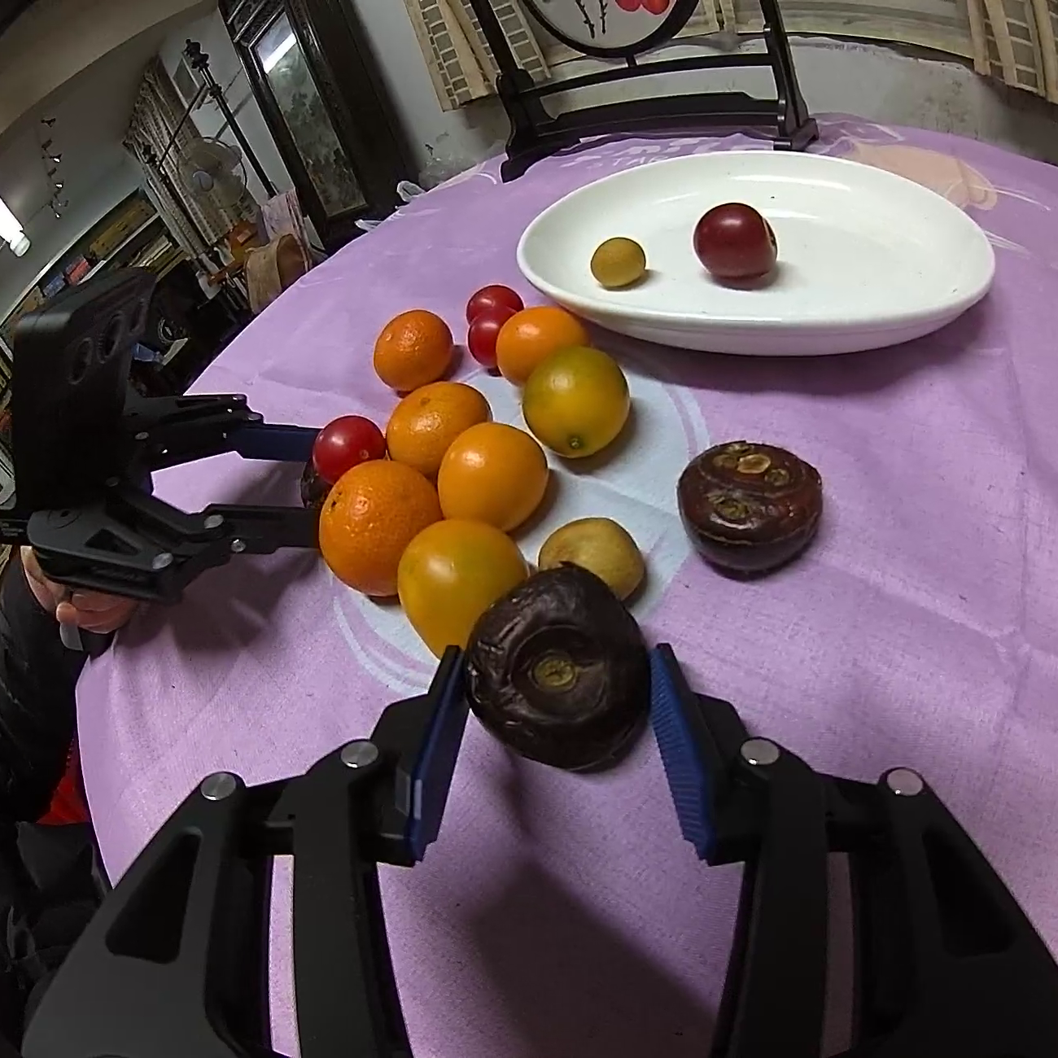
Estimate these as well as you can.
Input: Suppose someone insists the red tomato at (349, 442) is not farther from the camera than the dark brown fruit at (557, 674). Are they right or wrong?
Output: wrong
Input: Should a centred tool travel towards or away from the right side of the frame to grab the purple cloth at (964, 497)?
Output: towards
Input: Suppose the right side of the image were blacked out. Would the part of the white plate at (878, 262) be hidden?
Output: yes
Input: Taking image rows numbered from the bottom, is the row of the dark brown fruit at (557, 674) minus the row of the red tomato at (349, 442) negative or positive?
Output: negative
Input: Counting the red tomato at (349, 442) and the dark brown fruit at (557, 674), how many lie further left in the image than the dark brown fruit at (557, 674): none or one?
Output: one
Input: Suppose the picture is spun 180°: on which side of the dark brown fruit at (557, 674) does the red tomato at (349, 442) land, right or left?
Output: right
